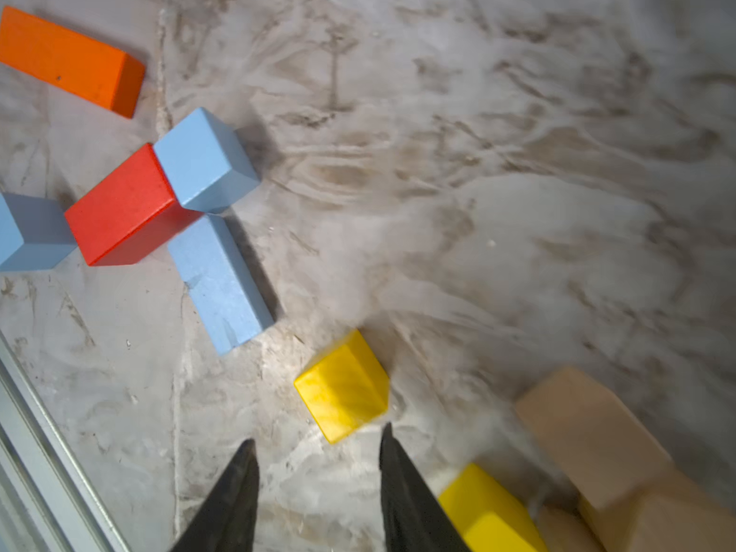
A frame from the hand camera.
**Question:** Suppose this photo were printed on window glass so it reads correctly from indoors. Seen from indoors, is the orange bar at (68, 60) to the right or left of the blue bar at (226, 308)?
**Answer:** Left.

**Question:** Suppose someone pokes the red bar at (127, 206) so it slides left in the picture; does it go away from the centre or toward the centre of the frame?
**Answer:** Away from the centre.

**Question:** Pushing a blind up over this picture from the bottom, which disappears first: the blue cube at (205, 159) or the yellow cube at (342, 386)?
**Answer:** The yellow cube.

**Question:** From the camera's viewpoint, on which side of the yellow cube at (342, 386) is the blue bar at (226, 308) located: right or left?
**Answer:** Left.

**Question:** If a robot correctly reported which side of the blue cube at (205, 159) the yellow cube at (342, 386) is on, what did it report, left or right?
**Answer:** Right.

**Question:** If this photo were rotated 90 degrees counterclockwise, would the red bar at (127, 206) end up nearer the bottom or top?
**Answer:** Bottom.

